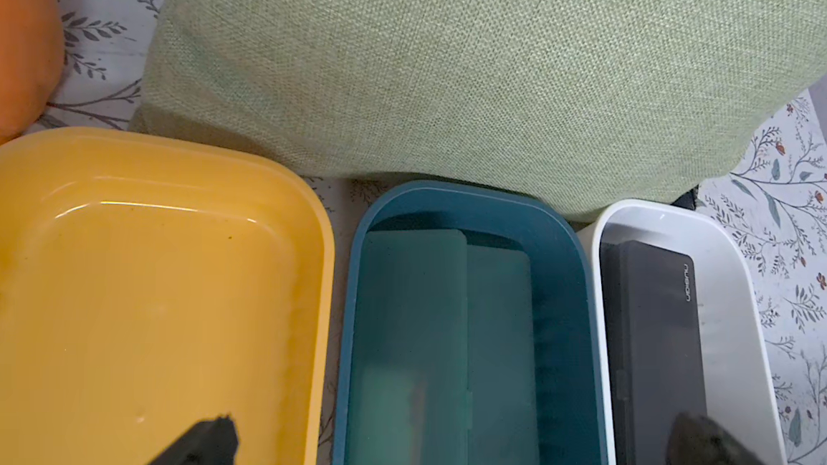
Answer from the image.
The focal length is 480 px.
Along where the gripper points, the separation between its tips and the black case located at (646, 274) is 222 millimeters.
The camera's distance to the yellow tub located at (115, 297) comes out to 259 millimeters.
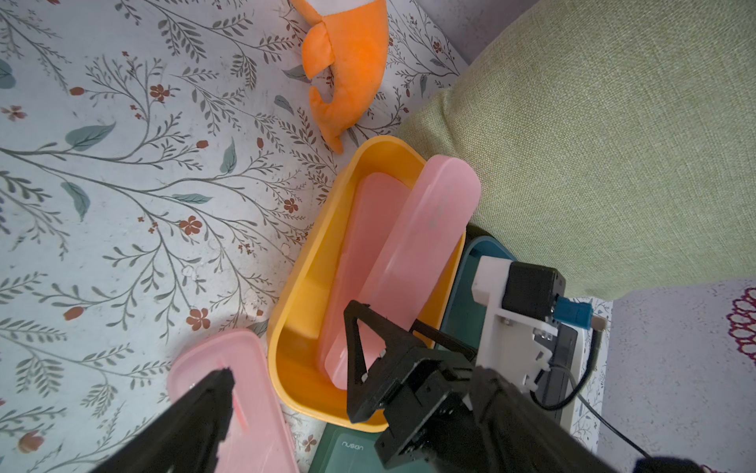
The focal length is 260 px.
Along where the gripper points, the separation between its tips and the yellow tub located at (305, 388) is 84 millimeters.
The camera's distance to the translucent pink pencil case located at (445, 196) comes out to 220 millimeters.
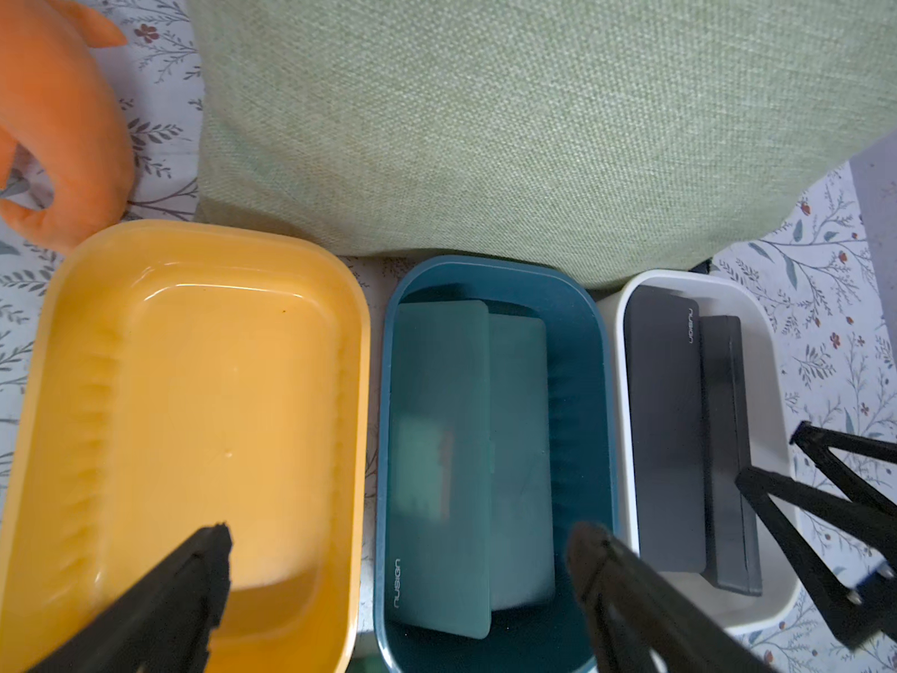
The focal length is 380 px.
Along where the gripper points, the separation between its tips and the orange plush toy is 171 millimeters.
The camera's distance to the yellow tub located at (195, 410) comes out to 246 millimeters.
